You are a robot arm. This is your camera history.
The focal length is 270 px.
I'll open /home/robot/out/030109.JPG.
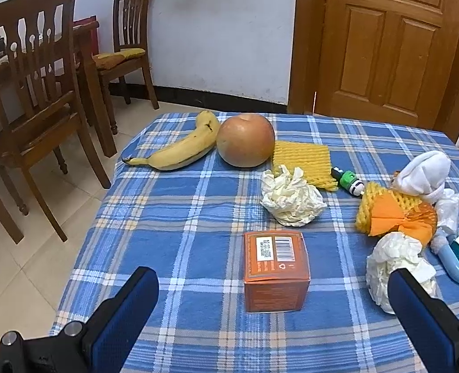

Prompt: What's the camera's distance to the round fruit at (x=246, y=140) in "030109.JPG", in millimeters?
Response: Approx. 305 mm

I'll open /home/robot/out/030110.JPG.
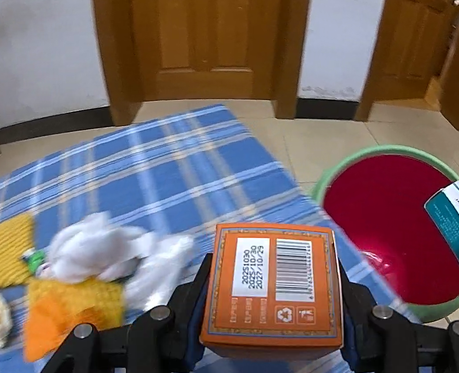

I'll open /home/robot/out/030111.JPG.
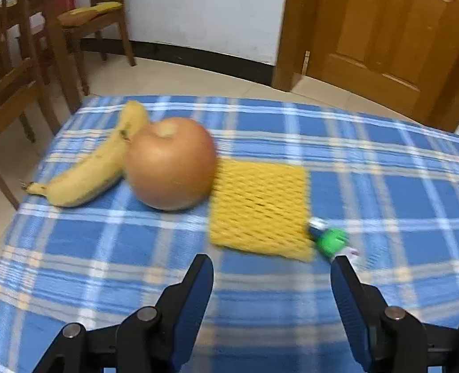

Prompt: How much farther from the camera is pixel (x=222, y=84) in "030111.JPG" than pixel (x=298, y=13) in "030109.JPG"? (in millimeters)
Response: 266 mm

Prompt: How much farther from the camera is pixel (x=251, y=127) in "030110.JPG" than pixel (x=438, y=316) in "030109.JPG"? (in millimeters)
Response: 1284 mm

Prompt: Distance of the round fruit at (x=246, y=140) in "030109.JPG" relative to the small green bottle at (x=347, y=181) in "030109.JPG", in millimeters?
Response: Approx. 124 mm

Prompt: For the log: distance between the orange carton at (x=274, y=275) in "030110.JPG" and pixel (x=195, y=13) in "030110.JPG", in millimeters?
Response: Approx. 1461 mm

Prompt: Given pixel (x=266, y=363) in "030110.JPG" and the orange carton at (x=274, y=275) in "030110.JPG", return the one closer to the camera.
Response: The orange carton at (x=274, y=275) in "030110.JPG"

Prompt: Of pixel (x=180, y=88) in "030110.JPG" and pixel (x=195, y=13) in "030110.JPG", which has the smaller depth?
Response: Pixel (x=195, y=13) in "030110.JPG"

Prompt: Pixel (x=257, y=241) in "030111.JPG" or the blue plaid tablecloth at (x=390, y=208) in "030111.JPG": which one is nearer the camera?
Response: Pixel (x=257, y=241) in "030111.JPG"

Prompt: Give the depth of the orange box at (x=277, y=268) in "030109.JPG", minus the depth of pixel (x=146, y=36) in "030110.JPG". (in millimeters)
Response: -1110 mm

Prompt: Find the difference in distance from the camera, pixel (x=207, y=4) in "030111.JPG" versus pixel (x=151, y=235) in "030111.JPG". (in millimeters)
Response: Approx. 1017 mm

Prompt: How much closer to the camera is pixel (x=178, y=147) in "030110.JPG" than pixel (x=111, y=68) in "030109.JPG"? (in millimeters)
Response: 1080 mm

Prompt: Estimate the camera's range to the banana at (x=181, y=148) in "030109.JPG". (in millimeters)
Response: Approx. 333 mm

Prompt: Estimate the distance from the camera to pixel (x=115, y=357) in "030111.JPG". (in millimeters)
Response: Approx. 68 mm

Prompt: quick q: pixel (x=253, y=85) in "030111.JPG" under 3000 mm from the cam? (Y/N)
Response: Y

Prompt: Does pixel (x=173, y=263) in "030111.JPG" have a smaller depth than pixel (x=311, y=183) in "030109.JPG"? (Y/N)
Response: Y

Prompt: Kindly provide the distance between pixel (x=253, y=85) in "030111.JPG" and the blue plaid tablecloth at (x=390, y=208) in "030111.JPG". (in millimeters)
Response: Approx. 1316 mm

